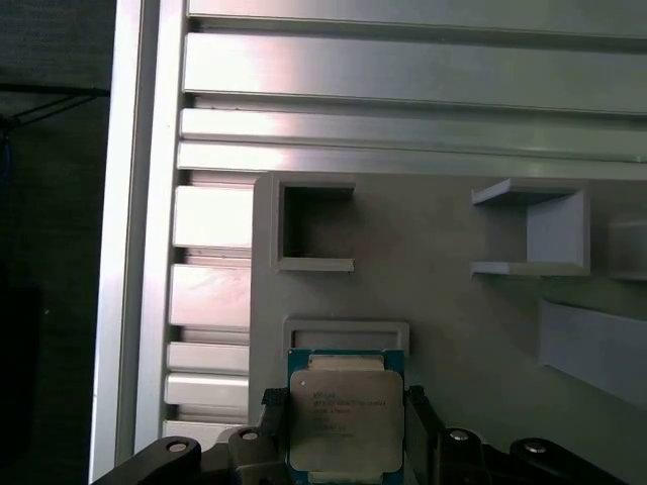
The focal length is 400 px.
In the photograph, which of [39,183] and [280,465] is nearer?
[280,465]

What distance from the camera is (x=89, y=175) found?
1.06 metres

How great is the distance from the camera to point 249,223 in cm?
20.4

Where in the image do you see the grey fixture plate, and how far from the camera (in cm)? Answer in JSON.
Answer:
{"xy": [455, 304], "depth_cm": 19.5}

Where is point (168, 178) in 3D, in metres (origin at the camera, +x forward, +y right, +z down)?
(0.205, -0.078, -0.035)

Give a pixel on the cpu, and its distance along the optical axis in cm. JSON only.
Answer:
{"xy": [346, 416], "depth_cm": 14.8}

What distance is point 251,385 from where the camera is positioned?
0.19 meters

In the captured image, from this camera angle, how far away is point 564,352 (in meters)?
0.18

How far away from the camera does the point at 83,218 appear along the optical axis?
41.63 inches

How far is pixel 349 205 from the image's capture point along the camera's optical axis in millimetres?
197

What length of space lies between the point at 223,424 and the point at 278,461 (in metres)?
0.12

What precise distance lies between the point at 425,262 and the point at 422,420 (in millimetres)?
86

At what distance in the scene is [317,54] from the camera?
0.21 metres

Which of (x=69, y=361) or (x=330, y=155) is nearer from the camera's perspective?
(x=330, y=155)

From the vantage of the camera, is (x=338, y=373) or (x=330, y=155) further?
(x=330, y=155)

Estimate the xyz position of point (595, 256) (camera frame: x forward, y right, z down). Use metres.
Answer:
(0.196, 0.135, 0.005)

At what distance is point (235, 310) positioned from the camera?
20.4cm

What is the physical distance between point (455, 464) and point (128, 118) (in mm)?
207

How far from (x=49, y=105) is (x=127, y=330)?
1.02 metres
